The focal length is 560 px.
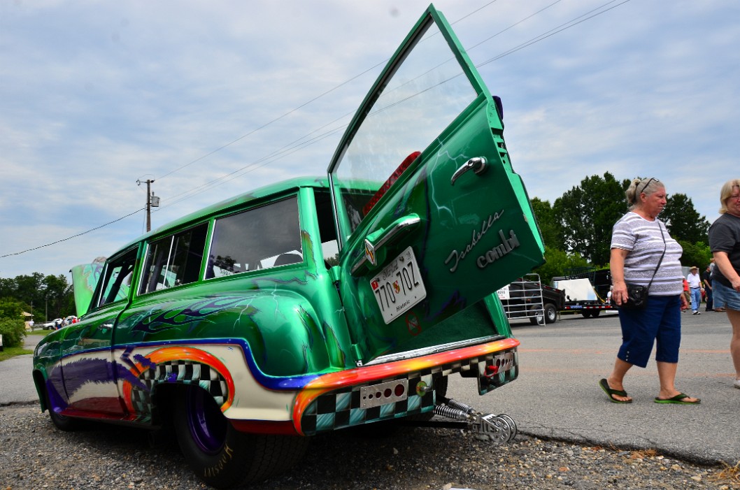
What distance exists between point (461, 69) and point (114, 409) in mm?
2970

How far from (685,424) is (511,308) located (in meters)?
13.5

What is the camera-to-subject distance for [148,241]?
4.04m

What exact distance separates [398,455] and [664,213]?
7856cm

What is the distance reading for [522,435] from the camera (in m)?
3.56

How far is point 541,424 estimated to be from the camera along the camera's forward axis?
372 cm

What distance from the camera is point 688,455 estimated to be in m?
2.89

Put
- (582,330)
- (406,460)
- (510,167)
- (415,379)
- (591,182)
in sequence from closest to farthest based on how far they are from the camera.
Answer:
1. (510,167)
2. (415,379)
3. (406,460)
4. (582,330)
5. (591,182)

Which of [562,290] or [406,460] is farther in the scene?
[562,290]

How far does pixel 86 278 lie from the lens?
573 centimetres

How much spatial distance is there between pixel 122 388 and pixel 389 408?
1852mm

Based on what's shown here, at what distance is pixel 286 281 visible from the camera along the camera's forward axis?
2.82 m

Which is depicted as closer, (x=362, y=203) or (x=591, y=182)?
(x=362, y=203)

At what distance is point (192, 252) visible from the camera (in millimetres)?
3553

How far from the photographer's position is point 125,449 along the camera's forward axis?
4.01m

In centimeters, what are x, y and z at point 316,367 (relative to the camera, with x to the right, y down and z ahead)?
(-23, 52, 242)

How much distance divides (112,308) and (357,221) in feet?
8.11

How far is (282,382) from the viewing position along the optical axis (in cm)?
239

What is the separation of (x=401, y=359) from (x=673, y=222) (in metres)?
79.3

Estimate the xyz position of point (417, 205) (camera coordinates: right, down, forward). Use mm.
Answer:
(196, -163, 2314)

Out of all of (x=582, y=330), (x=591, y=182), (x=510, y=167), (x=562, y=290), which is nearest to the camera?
(x=510, y=167)

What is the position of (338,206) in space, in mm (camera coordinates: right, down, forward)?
(-162, -201, 2943)

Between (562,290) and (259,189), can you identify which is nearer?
(259,189)
